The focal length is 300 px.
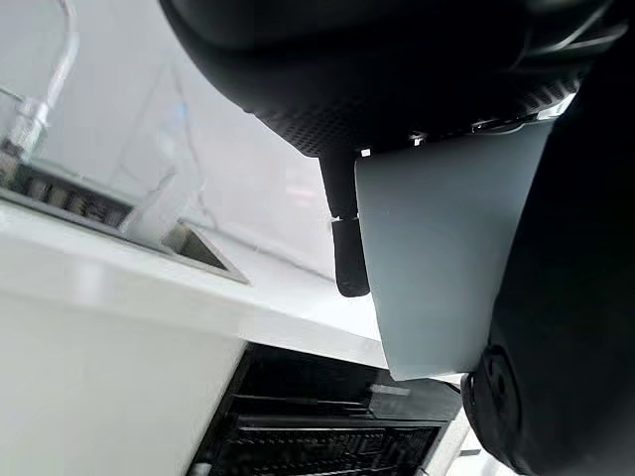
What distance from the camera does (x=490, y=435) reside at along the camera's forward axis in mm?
81

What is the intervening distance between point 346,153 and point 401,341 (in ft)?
0.19

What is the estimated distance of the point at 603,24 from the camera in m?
0.04

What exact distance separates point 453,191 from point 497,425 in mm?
62

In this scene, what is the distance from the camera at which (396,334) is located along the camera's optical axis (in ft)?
0.29

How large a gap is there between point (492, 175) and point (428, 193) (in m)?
0.01

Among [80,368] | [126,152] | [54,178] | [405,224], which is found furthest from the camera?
[126,152]

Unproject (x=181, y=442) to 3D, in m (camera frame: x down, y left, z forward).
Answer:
(0.234, 0.184, 0.364)

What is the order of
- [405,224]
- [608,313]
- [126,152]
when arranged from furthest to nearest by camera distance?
[126,152] > [405,224] > [608,313]

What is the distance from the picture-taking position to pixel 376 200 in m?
0.08

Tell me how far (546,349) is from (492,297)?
0.02m

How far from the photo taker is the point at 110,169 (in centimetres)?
66.5

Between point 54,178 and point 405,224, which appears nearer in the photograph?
point 405,224

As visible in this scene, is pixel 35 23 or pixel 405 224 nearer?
pixel 405 224

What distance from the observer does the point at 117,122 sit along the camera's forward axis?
65.1cm

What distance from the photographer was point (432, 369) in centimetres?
9.4

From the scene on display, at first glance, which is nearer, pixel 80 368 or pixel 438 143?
pixel 438 143

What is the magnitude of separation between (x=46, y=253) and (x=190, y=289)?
0.11 m

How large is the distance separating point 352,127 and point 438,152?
2.1 centimetres

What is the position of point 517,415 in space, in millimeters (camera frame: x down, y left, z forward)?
(39, -44, 71)

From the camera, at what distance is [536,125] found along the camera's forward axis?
0.218ft

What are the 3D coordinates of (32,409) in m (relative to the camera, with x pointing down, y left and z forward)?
(0.139, 0.263, 0.257)

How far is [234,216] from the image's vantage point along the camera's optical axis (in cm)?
88.8
